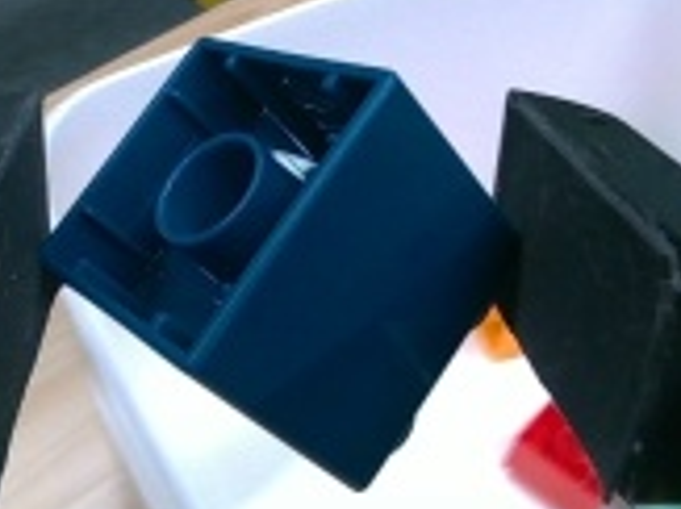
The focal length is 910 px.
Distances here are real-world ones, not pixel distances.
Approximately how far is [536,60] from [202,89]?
9.84 inches

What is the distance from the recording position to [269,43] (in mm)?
256

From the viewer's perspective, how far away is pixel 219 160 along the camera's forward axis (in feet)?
0.31

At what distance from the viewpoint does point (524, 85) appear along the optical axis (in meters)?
0.34

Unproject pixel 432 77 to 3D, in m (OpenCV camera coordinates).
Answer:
(0.030, -0.060, 0.307)

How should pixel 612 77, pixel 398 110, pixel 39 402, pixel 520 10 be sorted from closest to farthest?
pixel 398 110 < pixel 520 10 < pixel 39 402 < pixel 612 77

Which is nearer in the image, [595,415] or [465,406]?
[595,415]

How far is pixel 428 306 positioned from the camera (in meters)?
0.10

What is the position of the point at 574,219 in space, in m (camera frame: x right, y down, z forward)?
(0.023, -0.004, 0.092)

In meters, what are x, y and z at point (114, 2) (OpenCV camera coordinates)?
(-0.420, -0.471, 1.622)

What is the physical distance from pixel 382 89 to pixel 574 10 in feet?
0.86

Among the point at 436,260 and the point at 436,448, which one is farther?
the point at 436,448

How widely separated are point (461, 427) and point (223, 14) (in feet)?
0.83

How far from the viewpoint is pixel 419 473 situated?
0.32 m

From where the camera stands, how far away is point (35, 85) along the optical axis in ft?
4.78

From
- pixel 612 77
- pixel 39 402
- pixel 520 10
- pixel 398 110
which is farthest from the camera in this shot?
pixel 612 77

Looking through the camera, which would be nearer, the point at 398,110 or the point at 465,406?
the point at 398,110

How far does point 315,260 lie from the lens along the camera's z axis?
84 mm

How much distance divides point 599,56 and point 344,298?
0.29 meters

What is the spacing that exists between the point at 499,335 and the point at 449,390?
0.03 meters

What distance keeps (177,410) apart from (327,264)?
0.835 feet

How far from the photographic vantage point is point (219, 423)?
327 mm

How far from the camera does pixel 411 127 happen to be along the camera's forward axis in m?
0.09
